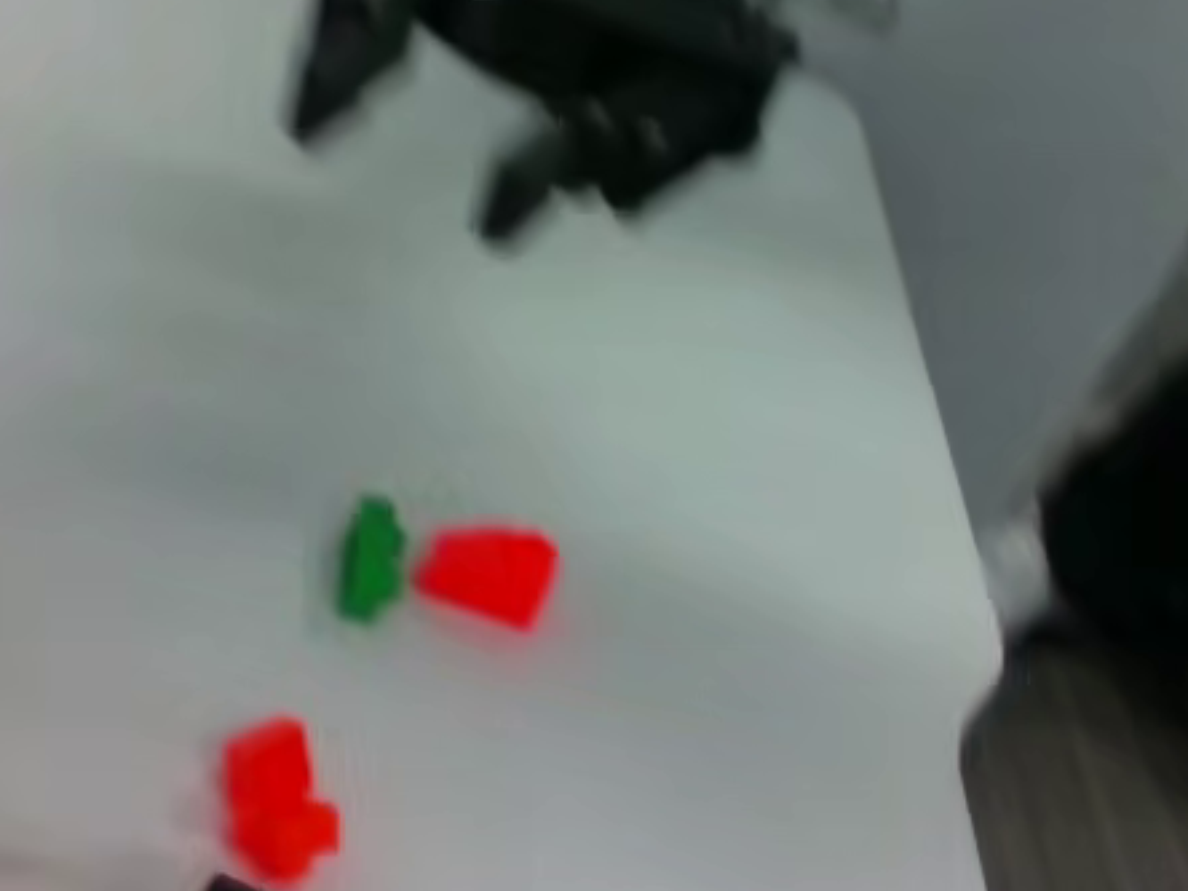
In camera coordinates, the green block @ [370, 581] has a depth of 40.1 centimetres.
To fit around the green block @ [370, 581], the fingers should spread 1.6 centimetres.
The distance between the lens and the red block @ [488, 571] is 41.7 centimetres.
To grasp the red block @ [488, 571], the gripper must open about 3.2 centimetres.
